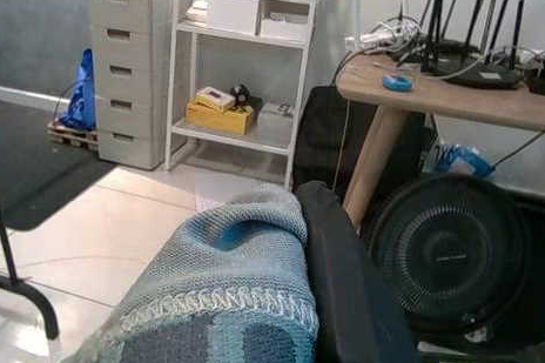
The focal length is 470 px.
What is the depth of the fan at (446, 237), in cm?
100.6
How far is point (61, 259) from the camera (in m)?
1.394
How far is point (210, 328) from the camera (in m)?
0.071
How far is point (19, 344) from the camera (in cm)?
111.7
